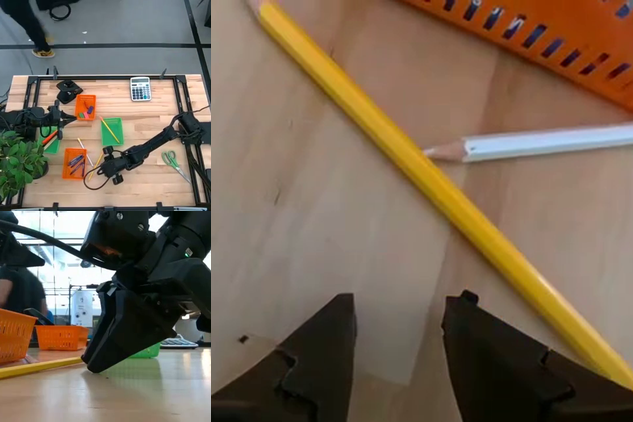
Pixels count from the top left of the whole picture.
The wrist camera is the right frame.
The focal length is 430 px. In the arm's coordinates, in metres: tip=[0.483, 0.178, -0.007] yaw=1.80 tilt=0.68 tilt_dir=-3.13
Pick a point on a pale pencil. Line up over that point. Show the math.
Pale pencil: at (603, 135)
Going straight down, the gripper lands at: (407, 311)
Error right in the picture ≈ 0.062 m
Error up in the picture ≈ 0.054 m
Picture right, in the arm's axes = (cos(yaw), sin(yaw)) = (cos(1.80), sin(1.80)) = (-0.227, 0.974)
Picture up, in the arm's axes = (-sin(yaw), cos(yaw)) = (-0.974, -0.227)
Move = error right × picture right + error up × picture up = 0.062 × (-0.227, 0.974) + 0.054 × (-0.974, -0.227) = (-0.067, 0.048) m
Goal = tip + move = (0.483, 0.178) + (-0.067, 0.048) = (0.416, 0.226) m
Distance to move = √((-0.067)² + 0.048²) = 0.082 m
Lined up before moving (within 0.02 m)? 0.082 ≥ 0.02, so no
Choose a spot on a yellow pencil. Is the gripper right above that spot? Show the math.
Yellow pencil: at (452, 204)
Going straight down, the gripper lands at: (407, 311)
Error right in the picture ≈ 0.012 m
Error up in the picture ≈ 0.028 m
Picture right, in the arm's axes = (cos(yaw), sin(yaw)) = (cos(1.80), sin(1.80)) = (-0.227, 0.974)
Picture up, in the arm's axes = (-sin(yaw), cos(yaw)) = (-0.974, -0.227)
Move = error right × picture right + error up × picture up = 0.012 × (-0.227, 0.974) + 0.028 × (-0.974, -0.227) = (-0.030, 0.005) m
Goal = tip + move = (0.483, 0.178) + (-0.030, 0.005) = (0.453, 0.183) m
Distance to move = √((-0.030)² + 0.005²) = 0.030 m
Lined up (within 0.02 m)? 0.030 ≥ 0.02, so no
